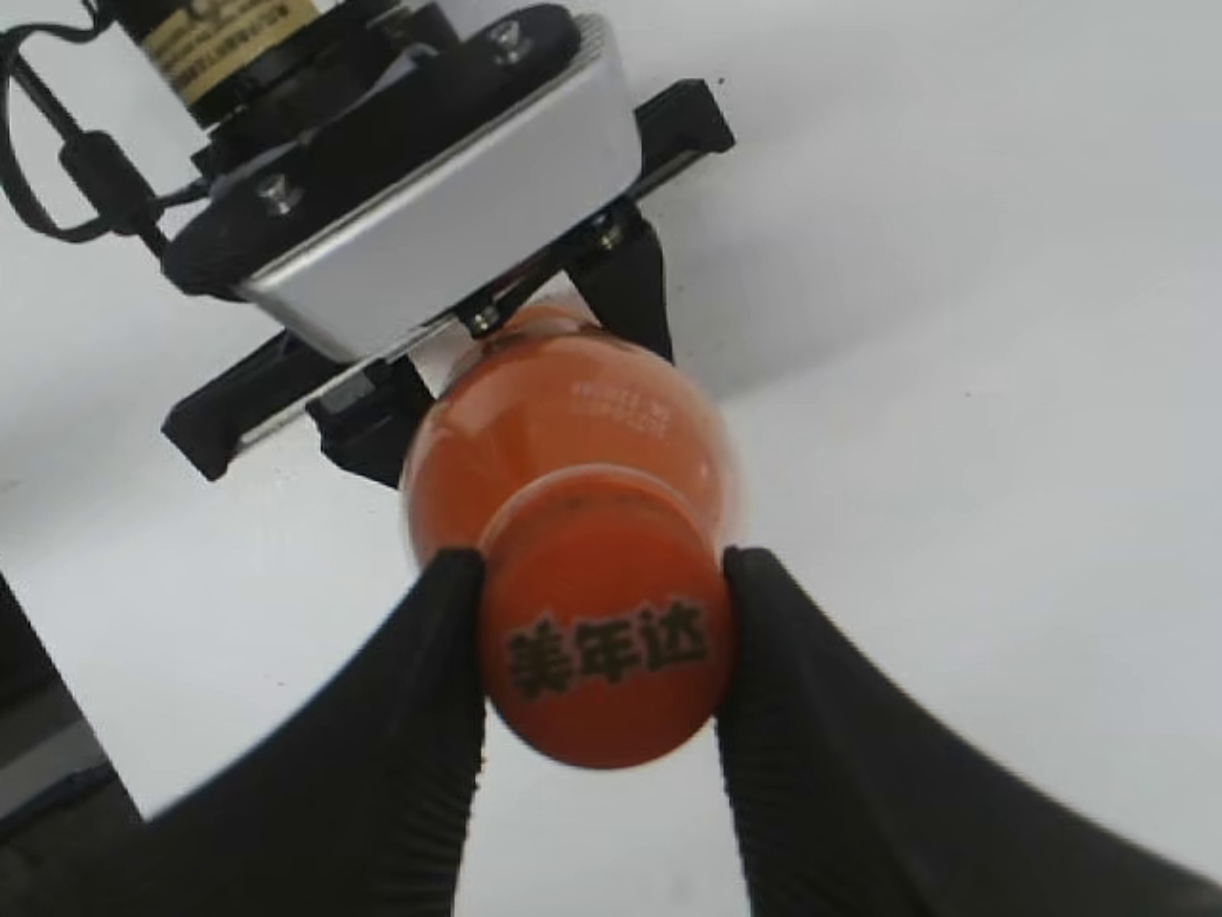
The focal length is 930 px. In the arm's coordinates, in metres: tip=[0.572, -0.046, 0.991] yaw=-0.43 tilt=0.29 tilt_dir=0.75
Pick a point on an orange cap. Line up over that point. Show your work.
Orange cap: at (606, 660)
Where the gripper would land: (606, 619)
Gap right in the image ≈ -0.003 m
Gap up in the image ≈ 0.004 m
Image right, in the arm's axes = (cos(yaw), sin(yaw)) = (cos(-0.43), sin(-0.43)) = (0.909, -0.417)
Image up, in the arm's axes = (-sin(yaw), cos(yaw)) = (0.417, 0.909)
Move = gap right × image right + gap up × image up = -0.003 × (0.909, -0.417) + 0.004 × (0.417, 0.909) = (-0.001, 0.005) m
Target = tip + move = (0.572, -0.046) + (-0.001, 0.005) = (0.571, -0.041) m
Distance to move = √((-0.001)² + 0.005²) = 0.005 m
Lined up before the move (within 0.02 m)? 0.005 < 0.02, so yes
